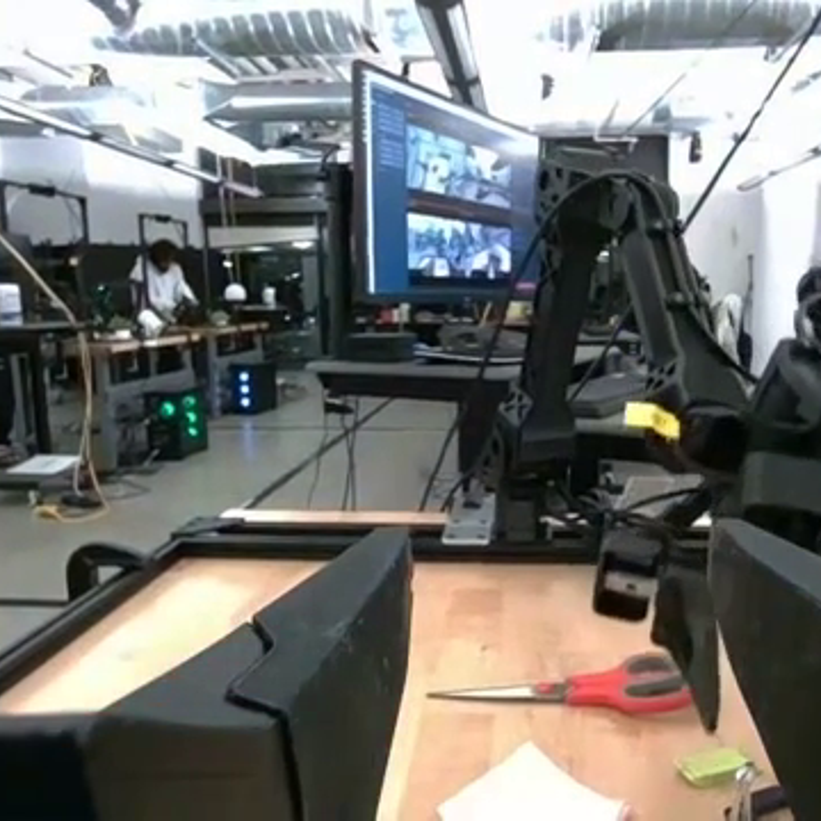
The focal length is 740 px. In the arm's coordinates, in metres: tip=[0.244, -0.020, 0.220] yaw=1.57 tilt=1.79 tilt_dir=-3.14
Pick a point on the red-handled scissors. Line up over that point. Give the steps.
Red-handled scissors: at (641, 687)
Spot straight below the gripper: below the picture
Error right in the picture ≈ 0.093 m
Error up in the picture ≈ 0.367 m
Picture right, in the arm's axes = (cos(yaw), sin(yaw)) = (cos(1.57), sin(1.57)) = (0.001, 1.000)
Picture up, in the arm's axes = (-sin(yaw), cos(yaw)) = (-1.000, 0.001)
Move = error right × picture right + error up × picture up = 0.093 × (0.001, 1.000) + 0.367 × (-1.000, 0.001) = (-0.367, 0.093) m
Target = tip + move = (0.244, -0.020) + (-0.367, 0.093) = (-0.123, 0.073) m
Length of the move = √((-0.367)² + 0.093²) = 0.379 m
Lined up to begin with (within 0.02 m)? 0.379 ≥ 0.02, so no
